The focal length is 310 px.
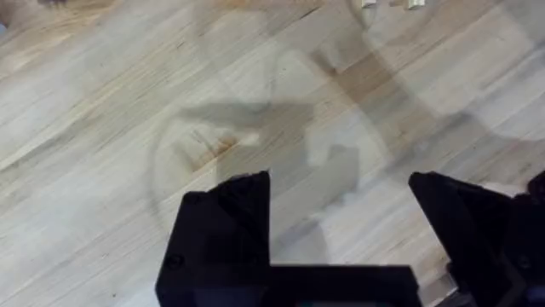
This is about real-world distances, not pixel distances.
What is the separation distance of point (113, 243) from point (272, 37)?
34.5cm

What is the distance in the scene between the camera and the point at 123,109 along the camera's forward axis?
1.320ft

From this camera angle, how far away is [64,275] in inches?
15.85

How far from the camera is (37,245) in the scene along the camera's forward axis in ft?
1.306

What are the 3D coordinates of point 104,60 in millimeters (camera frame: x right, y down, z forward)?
(-213, -124, 398)

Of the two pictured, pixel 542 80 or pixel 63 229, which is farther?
pixel 542 80

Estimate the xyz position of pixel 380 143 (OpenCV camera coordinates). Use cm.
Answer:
(15.5, -1.8, 43.7)

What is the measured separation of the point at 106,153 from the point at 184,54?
165 mm

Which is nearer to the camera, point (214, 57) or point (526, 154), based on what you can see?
point (214, 57)

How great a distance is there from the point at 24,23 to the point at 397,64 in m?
0.489

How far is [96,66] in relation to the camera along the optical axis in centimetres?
39.7

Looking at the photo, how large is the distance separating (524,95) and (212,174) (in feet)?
1.534

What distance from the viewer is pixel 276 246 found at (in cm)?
42.8

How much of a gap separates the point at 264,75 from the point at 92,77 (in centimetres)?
22.1

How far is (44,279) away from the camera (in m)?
0.400

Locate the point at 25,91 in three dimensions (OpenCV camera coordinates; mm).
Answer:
(-307, -82, 390)

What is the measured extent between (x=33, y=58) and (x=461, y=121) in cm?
58.0

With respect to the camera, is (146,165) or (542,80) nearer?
(146,165)

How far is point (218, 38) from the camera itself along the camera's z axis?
0.410m

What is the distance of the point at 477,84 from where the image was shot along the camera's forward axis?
1.468ft

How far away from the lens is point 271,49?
0.417 metres
